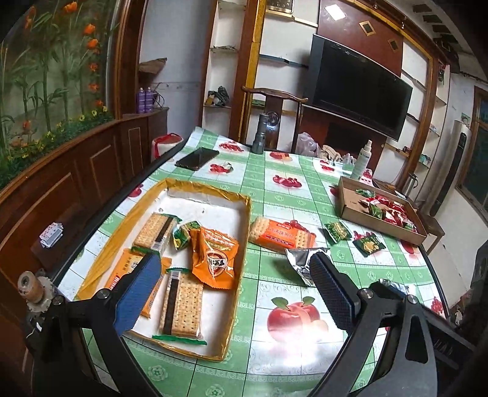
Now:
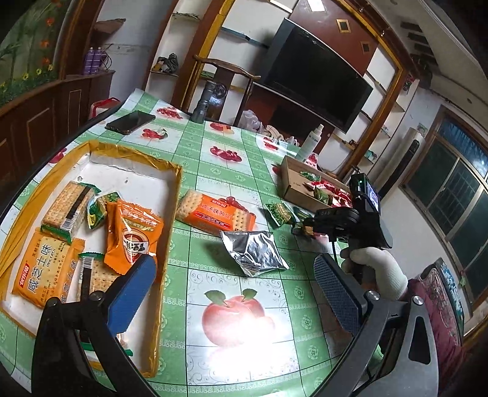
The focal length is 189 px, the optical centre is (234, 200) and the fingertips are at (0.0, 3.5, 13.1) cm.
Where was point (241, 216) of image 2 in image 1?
[303, 236]
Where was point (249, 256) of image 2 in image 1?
[308, 268]
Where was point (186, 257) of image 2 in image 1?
[257, 271]
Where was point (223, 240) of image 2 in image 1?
[288, 256]
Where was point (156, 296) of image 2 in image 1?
[231, 301]
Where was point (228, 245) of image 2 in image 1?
[292, 260]
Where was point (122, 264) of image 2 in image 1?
[206, 275]
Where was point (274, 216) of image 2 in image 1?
[331, 234]
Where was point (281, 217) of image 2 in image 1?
[337, 235]
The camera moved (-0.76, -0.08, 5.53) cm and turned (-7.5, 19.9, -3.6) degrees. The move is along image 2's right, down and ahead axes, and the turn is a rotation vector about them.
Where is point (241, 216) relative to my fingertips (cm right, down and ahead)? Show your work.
Match in image 1: (303, 236)
Lens distortion: small
With the camera's turn undone = (303, 236) rotated by (7.5, -19.9, 3.6) degrees = (233, 211)
Shift in x = 233 - 241 = -8 px, too small to triangulate
Depth: about 29.7 cm
Right of the camera = (x - centre x) * depth / focal length = (241 - 234) * 29.7 / 189 = 1.1 cm
Down from the camera = (y - centre y) * depth / focal length = (216 - 200) * 29.7 / 189 = 2.5 cm
From the fingertips = (right, down, depth) - fingertips = (1.1, 2.5, 29.7) - (0.0, 3.5, 13.1) = (1.1, -1.0, 16.6) cm
Would the fingertips close on that exact spot? no
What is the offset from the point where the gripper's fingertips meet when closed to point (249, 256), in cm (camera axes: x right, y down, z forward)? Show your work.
Match in image 1: (308, 268)
Lens distortion: too large to triangulate
Depth: about 23.1 cm
Right of the camera: about 1.8 cm
Down from the camera: about 7.1 cm
From the fingertips = (right, down, depth) - fingertips = (1.8, 7.1, 23.1) - (0.0, 3.5, 13.1) = (1.8, 3.6, 10.0) cm
Would the fingertips close on that exact spot? no
